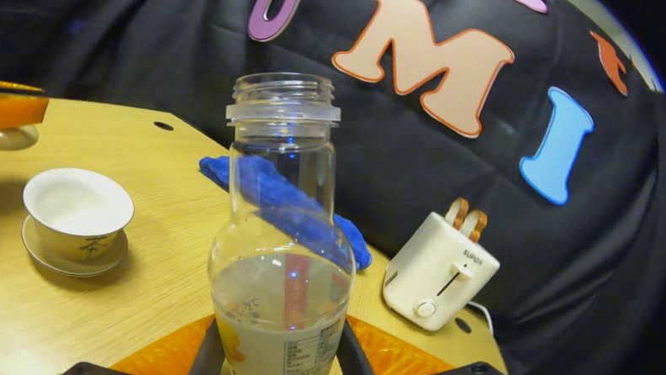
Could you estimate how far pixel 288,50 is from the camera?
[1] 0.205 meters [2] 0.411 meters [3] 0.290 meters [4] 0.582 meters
4
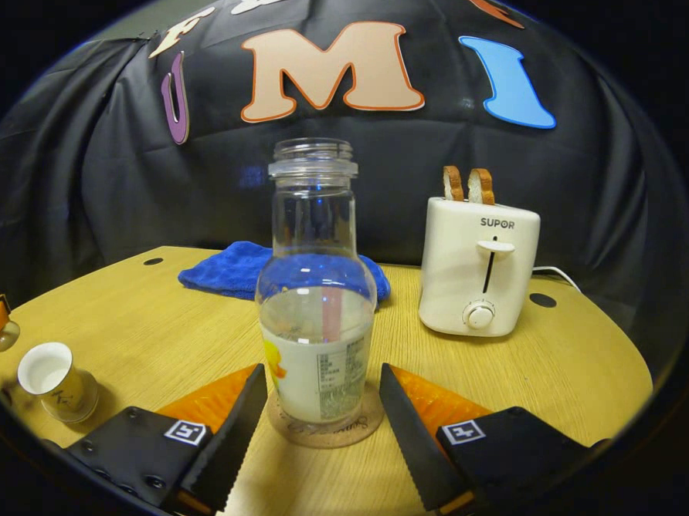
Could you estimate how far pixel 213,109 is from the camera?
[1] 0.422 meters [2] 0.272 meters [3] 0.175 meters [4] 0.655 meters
1
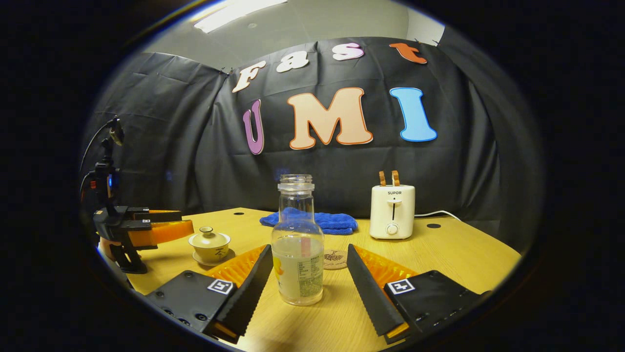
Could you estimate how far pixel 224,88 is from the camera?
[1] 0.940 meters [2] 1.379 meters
1
